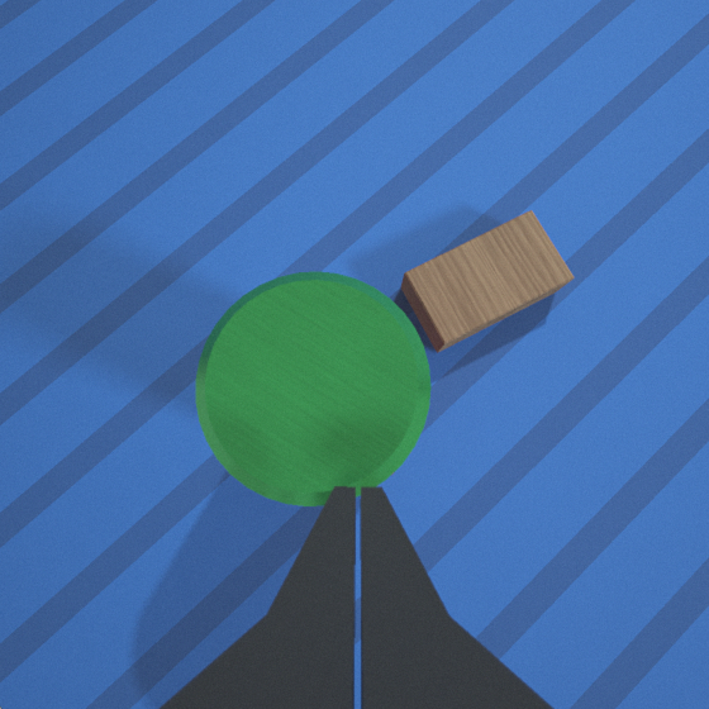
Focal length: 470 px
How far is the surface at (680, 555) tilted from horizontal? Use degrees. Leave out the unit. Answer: 0
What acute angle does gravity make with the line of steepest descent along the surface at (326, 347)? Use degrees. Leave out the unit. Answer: 90
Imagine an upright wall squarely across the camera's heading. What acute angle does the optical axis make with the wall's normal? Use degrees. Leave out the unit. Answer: 80
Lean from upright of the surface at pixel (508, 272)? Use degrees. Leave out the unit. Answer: 90
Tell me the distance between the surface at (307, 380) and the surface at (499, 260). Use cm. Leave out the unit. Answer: 14.9
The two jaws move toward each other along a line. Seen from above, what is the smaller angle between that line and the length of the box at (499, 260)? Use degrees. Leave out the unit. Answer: 27
